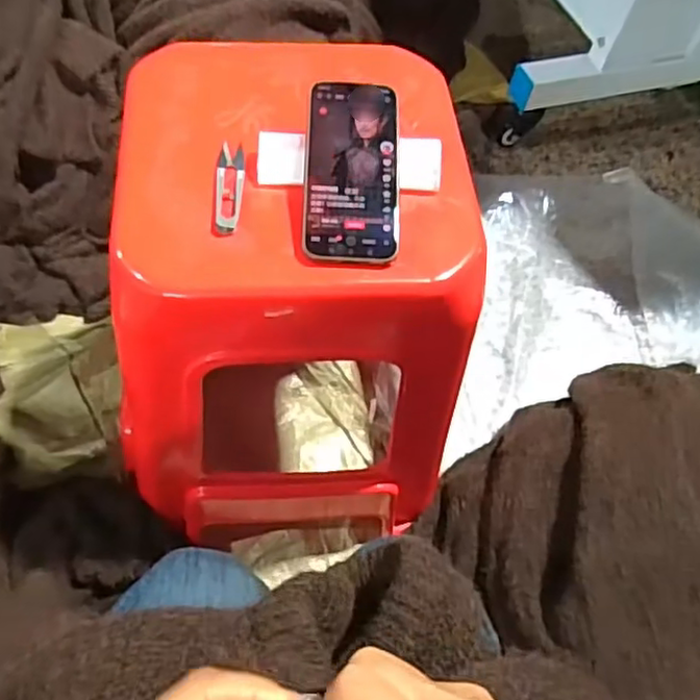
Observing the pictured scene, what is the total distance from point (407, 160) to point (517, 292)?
635mm

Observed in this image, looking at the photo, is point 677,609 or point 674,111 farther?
point 674,111

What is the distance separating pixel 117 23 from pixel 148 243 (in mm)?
675

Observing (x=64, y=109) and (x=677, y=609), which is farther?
(x=64, y=109)

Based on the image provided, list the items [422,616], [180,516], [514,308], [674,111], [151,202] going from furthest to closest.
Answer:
[674,111], [514,308], [180,516], [151,202], [422,616]

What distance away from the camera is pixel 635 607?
0.693m

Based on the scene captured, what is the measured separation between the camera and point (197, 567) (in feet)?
1.618

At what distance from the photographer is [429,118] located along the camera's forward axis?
2.068 feet

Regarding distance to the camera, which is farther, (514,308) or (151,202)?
(514,308)

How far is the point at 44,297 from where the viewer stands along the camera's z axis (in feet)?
3.347

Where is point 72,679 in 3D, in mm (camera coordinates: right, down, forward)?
(-173, 205, 417)

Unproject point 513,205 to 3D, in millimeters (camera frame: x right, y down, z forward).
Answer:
(293, -262, 1237)

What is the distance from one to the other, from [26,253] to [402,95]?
26.20 inches

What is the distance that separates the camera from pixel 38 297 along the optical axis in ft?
3.335

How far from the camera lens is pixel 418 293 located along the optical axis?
54.7 cm

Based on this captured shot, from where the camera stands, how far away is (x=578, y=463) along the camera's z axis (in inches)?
30.80

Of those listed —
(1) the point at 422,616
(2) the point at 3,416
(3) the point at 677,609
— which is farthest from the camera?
(2) the point at 3,416

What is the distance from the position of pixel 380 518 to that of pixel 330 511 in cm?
6.8

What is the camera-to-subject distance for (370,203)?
0.539 meters

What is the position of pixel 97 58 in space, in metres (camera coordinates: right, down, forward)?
(-0.383, -0.441, 1.003)

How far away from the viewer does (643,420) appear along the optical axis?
79.7 centimetres

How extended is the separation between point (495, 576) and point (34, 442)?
637mm

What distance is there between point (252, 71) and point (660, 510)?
1.946 ft
